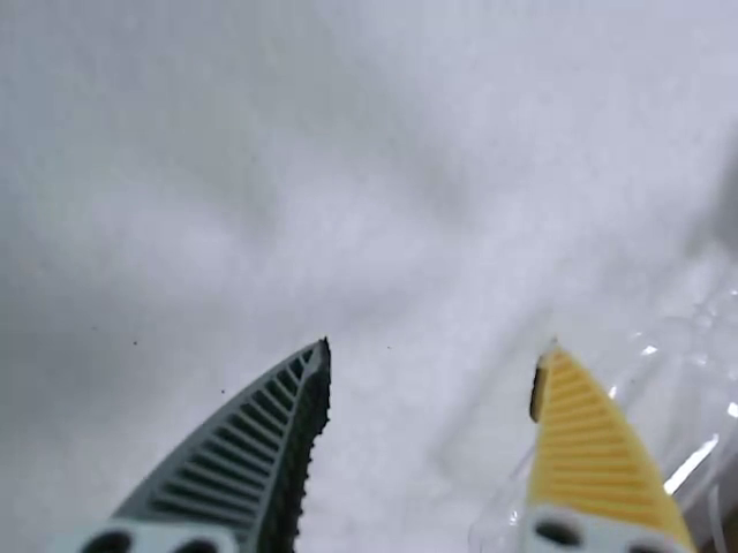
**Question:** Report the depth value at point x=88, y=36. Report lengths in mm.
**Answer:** Roughly 123 millimetres.

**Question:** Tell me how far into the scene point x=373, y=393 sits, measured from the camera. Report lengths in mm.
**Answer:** Roughly 163 millimetres.

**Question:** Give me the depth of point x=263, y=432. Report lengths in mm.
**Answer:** Roughly 95 millimetres.

